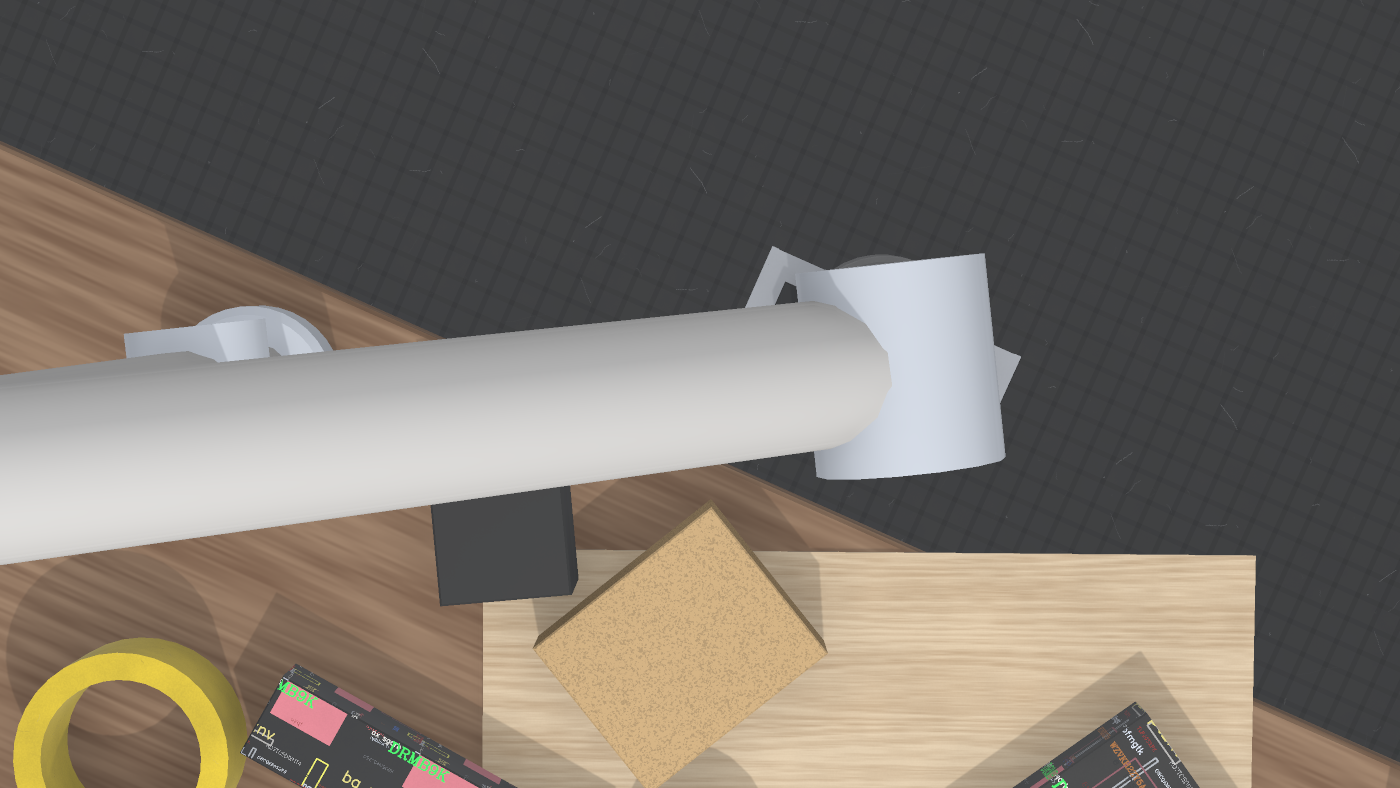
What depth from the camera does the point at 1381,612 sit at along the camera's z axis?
6.723 feet

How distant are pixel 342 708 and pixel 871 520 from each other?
3.122 feet

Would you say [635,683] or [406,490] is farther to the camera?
[635,683]

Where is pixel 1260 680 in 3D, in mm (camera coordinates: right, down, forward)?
(477, 244, 2052)

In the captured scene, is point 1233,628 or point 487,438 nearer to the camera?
point 487,438

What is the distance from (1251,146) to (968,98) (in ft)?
0.793

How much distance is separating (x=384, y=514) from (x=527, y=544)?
98mm

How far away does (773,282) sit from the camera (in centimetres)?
96.6

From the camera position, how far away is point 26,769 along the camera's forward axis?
1.141 metres

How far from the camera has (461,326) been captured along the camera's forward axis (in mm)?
2039

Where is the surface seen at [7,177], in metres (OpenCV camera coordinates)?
(-0.337, -0.105, 1.176)

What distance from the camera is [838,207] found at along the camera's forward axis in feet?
6.671

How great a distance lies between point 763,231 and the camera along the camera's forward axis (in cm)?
203.4

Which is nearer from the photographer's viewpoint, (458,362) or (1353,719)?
(458,362)

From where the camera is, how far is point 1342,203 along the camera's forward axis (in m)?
2.032

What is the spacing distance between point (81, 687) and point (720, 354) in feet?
1.751

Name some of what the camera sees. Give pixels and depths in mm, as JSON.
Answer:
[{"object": "box", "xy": [680, 646], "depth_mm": 1141}]

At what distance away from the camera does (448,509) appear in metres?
1.119
